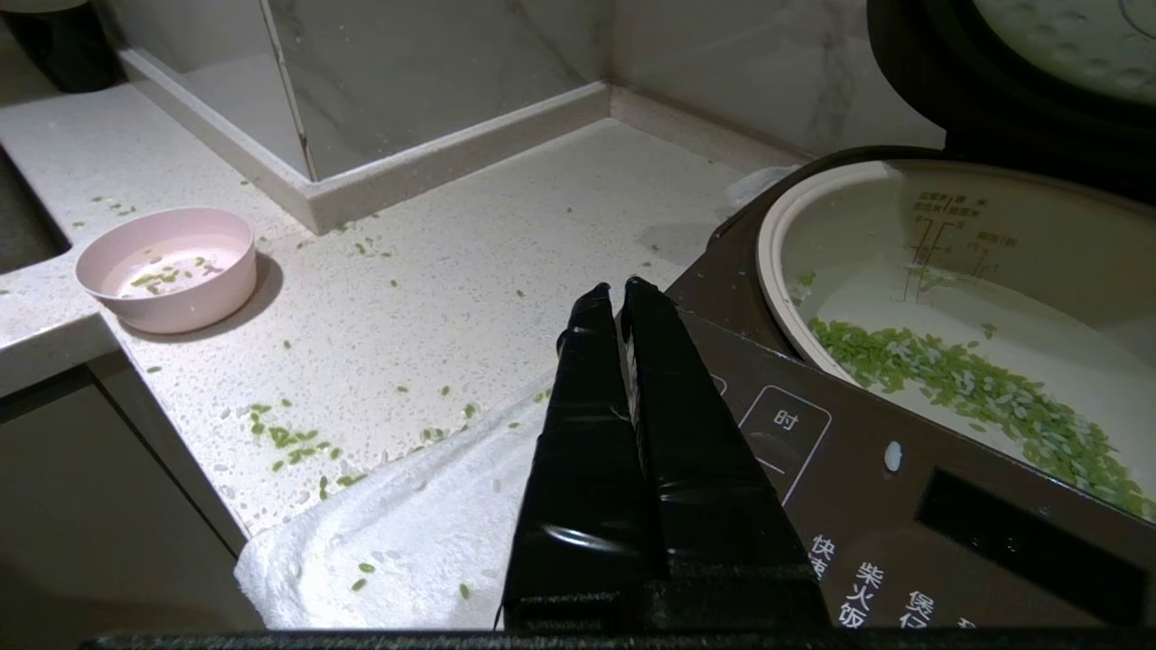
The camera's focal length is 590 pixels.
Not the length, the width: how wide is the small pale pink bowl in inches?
4.9 inches.
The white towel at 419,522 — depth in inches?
13.4 inches.
